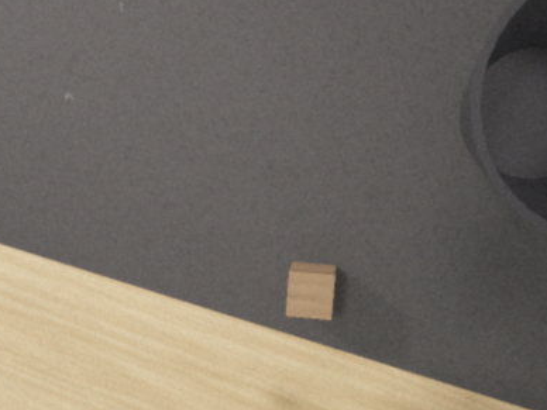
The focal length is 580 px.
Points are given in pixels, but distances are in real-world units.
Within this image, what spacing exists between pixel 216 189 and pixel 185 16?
0.077 metres

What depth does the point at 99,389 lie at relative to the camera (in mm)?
281

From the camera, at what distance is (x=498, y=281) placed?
254mm

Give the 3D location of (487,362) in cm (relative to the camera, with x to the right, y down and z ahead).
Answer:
(9.8, 7.2, 25.8)

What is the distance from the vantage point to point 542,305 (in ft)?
0.828

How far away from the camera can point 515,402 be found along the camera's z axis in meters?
0.259

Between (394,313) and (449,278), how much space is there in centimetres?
3.0

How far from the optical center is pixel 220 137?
26.1 centimetres

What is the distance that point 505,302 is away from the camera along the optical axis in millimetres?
254

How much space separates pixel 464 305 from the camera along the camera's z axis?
0.841 feet

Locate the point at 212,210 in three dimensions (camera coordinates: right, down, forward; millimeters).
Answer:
(-27, 3, 265)

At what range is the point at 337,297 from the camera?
0.862ft

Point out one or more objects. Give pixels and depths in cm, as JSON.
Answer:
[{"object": "cube", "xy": [310, 290], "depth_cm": 24.4}]
